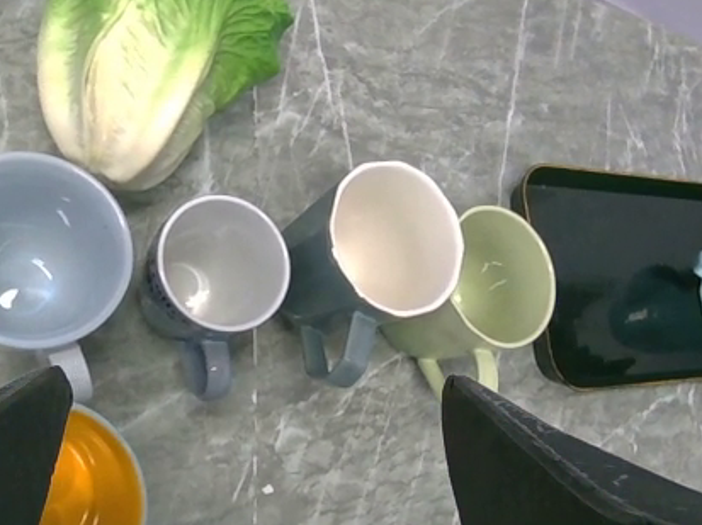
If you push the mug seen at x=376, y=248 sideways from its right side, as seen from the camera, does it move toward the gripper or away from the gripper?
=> Toward the gripper
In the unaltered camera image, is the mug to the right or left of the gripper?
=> Right
